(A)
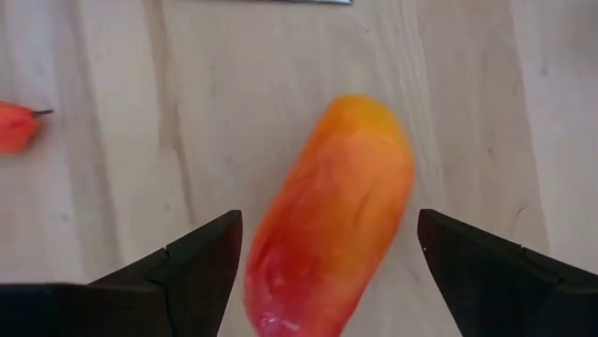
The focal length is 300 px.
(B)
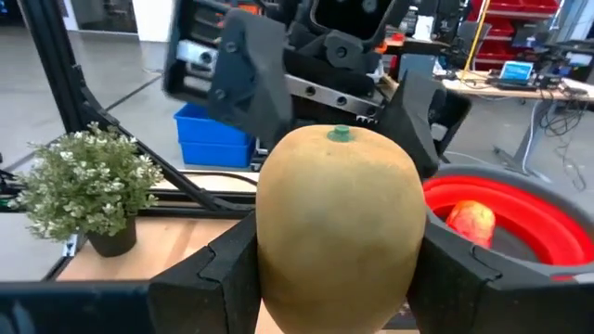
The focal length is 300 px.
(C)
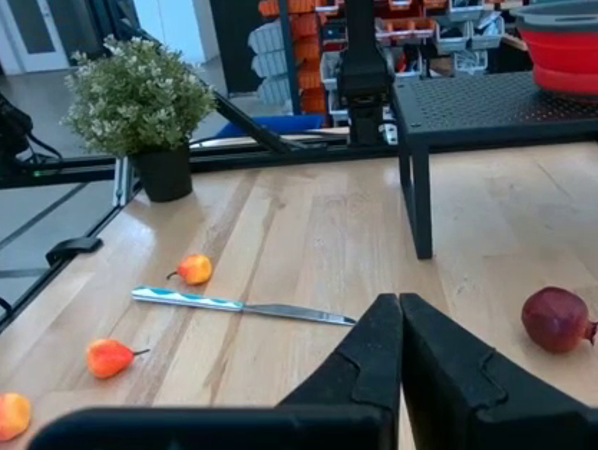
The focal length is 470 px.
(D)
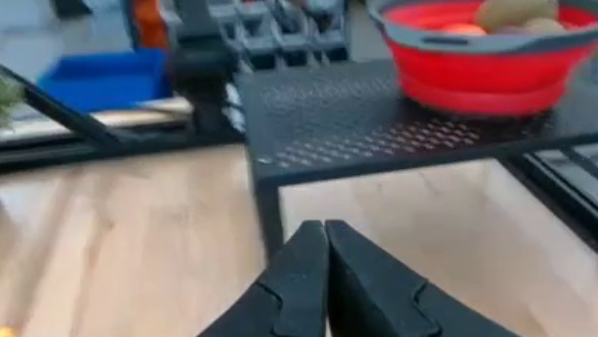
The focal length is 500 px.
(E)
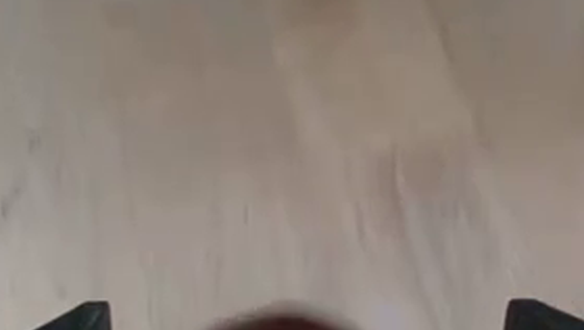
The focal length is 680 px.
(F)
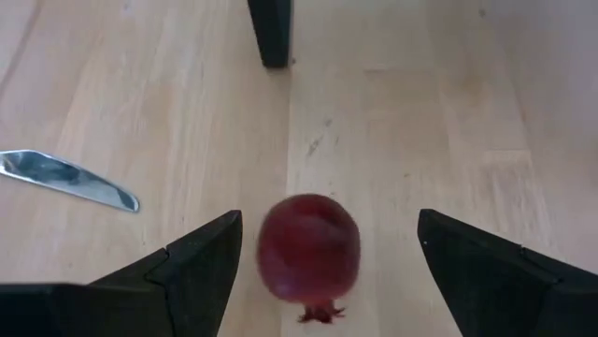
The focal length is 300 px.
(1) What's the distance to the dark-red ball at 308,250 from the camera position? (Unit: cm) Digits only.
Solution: 12.0
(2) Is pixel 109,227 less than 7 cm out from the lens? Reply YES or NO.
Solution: NO
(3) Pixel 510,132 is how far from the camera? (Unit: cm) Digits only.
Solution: 17.8
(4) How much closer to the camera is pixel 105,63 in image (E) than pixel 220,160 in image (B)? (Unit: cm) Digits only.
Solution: 223.9
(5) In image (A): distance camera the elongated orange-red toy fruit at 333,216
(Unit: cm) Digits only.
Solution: 11.5
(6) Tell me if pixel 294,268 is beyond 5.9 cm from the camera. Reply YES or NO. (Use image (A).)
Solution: YES
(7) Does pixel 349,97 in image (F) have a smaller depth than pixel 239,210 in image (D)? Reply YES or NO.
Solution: YES
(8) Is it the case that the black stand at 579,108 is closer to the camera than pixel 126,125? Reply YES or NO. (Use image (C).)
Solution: YES
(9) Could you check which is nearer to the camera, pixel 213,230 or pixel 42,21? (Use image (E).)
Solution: pixel 213,230
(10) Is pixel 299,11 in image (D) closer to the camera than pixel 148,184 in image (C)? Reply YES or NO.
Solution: NO
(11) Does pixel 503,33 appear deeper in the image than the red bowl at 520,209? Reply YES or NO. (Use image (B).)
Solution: YES
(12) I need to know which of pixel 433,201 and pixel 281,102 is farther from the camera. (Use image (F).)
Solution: pixel 281,102
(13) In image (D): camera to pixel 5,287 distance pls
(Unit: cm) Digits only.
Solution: 46.2
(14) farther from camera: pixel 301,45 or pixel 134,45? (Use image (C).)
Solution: pixel 301,45
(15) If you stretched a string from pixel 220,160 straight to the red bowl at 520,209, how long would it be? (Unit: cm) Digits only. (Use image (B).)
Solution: 223.9
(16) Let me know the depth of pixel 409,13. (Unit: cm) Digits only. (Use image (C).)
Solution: 227.5
